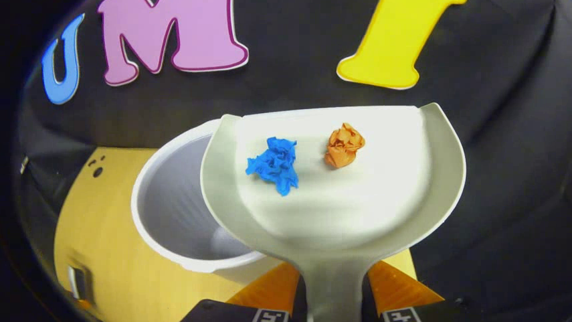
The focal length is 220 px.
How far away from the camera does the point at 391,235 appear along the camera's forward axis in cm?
11.5

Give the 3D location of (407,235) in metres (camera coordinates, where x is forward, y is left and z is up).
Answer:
(0.104, -0.070, -0.051)

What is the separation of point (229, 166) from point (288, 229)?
0.076m

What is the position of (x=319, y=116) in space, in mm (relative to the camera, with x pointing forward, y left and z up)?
(176, -28, 43)

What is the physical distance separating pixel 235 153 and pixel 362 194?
11.3cm

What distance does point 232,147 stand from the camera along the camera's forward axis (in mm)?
185

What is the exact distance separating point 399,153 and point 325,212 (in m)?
0.075

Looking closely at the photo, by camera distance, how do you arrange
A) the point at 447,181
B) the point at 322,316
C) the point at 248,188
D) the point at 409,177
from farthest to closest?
the point at 248,188 > the point at 409,177 > the point at 447,181 > the point at 322,316

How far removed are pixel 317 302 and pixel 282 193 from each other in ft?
0.298

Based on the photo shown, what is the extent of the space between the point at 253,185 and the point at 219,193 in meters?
0.029

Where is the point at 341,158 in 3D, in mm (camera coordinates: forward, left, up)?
(150, -40, 2)

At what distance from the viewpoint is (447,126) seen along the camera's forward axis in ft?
0.387

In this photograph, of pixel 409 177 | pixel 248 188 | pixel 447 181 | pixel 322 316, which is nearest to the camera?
pixel 322 316

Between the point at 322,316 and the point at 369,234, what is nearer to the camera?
the point at 322,316

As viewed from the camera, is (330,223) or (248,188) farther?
(248,188)

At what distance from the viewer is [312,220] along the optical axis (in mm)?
142

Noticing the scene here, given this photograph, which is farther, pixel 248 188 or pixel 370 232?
pixel 248 188

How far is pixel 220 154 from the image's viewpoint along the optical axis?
17.3 cm

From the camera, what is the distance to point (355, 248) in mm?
121

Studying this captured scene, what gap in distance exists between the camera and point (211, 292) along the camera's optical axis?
28.2cm

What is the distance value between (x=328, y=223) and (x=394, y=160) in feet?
0.235

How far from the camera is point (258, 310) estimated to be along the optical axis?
64 mm

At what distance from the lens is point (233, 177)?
0.174 m
